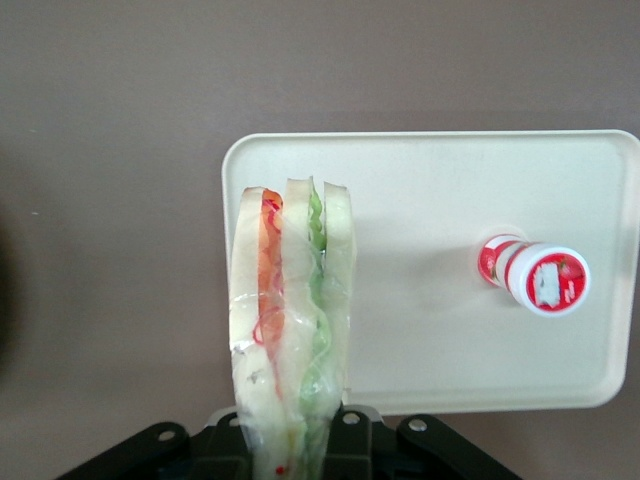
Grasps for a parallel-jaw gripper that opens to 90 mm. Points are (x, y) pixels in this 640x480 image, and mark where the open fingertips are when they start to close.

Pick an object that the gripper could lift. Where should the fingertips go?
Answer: [[511, 314], [552, 229]]

